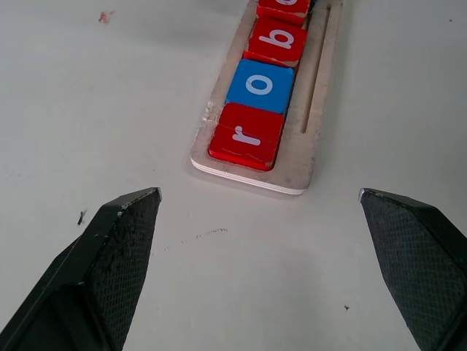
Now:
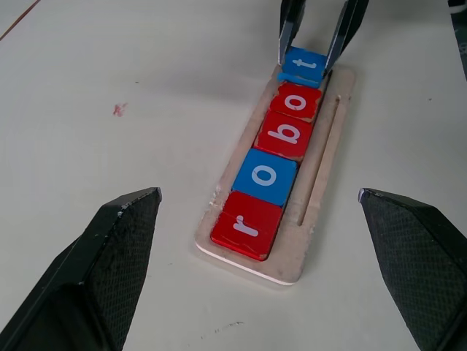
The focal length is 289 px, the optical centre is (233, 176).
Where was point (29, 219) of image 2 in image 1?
[1, 122]
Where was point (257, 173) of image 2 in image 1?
[252, 83]
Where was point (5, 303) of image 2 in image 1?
out of view
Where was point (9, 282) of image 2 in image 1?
out of view
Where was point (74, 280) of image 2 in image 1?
on the gripper
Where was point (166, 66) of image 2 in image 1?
out of view
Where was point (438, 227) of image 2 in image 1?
on the gripper
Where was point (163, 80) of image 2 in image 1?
out of view
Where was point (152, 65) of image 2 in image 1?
out of view
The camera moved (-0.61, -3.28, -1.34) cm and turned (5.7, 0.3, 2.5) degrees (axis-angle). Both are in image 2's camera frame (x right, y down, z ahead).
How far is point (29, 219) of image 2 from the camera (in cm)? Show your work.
Same point in image 1: (1, 122)
Lens distortion: small
Without the rotation = (1, 122) rotated by (-5.7, -0.3, -2.5) degrees = (0, 161)
Shift in y = 161 - 219 = -58 px
Pixels from centre = 161 - 176 = -15 px
Depth = (focal length * move down - pixels from centre * move ahead) / shift = (289 * (-3.28) - (-15) * (-1.34)) / (-58) = (-947.92 - 20.1) / (-58) = -968.02 / (-58) = 16.7 cm
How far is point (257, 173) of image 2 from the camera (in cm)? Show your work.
Same point in image 1: (252, 83)
Lens distortion: small
Without the rotation = (252, 83) rotated by (-5.7, -0.3, -2.5) degrees = (247, 113)
Shift in y = 113 - 173 = -60 px
Pixels from centre = 113 - 176 = -63 px
Depth = (focal length * move down - pixels from centre * move ahead) / shift = (289 * (-3.28) - (-63) * (-1.34)) / (-60) = (-947.92 - 84.42) / (-60) = -1032.34 / (-60) = 17.2 cm
